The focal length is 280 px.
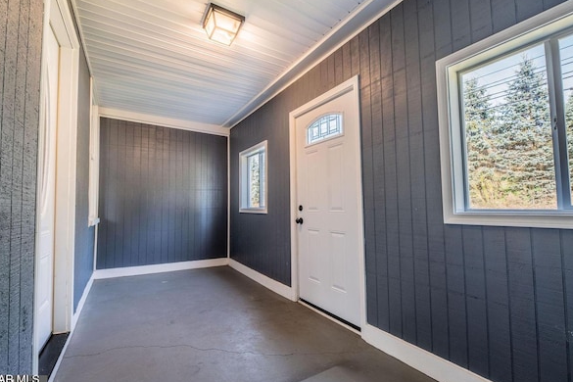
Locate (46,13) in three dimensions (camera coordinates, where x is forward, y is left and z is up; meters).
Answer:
(1.44, 1.22, 0.91)

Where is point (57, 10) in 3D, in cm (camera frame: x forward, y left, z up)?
(189, 153, 121)

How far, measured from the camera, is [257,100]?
4027 millimetres

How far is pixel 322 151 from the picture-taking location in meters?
2.88

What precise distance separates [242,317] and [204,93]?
114 inches

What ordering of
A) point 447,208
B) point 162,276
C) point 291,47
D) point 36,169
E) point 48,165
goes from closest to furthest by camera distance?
point 36,169
point 447,208
point 48,165
point 291,47
point 162,276

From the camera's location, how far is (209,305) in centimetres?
312

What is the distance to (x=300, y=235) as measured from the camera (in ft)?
10.7

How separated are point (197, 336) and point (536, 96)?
286 cm

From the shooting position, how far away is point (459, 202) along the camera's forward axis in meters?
1.69

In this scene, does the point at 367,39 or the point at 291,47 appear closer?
the point at 367,39

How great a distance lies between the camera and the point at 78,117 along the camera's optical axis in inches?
100

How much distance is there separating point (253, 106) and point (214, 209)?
6.88 feet

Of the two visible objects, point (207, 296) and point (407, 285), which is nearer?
point (407, 285)

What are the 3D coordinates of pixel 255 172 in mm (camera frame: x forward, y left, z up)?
(4581, 508, 298)

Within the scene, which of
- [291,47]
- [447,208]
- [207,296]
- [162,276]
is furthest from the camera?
[162,276]

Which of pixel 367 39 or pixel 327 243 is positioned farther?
pixel 327 243

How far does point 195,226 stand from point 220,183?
919mm

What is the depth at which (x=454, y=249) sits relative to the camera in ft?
5.54

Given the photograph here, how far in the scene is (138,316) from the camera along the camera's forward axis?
9.26ft

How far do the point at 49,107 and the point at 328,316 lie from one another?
293 centimetres

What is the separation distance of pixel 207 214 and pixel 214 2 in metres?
3.71

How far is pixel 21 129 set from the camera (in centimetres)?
113
